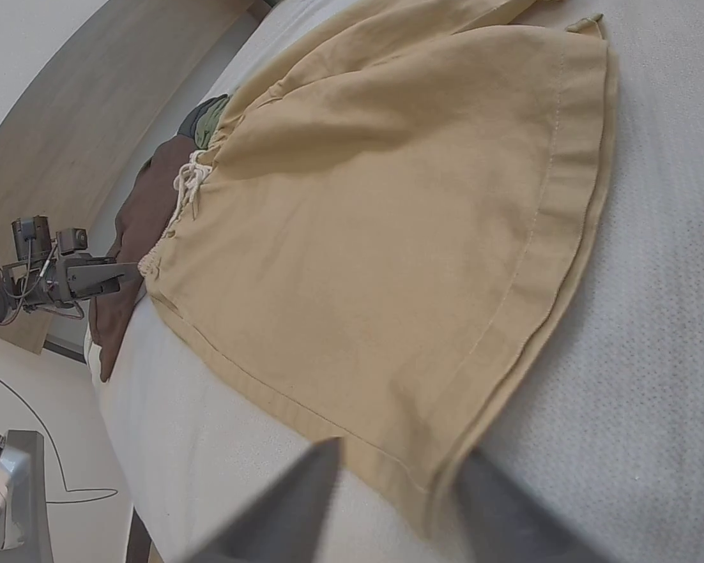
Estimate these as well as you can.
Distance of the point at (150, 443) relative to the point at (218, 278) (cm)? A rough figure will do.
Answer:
17 centimetres
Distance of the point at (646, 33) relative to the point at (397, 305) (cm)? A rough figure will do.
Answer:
17 centimetres
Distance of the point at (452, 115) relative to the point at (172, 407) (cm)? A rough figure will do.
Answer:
28 centimetres
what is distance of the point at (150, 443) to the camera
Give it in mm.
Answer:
257 millimetres
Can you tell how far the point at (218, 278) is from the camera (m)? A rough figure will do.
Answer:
0.22 metres
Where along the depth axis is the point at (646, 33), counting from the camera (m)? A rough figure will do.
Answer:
0.09 metres
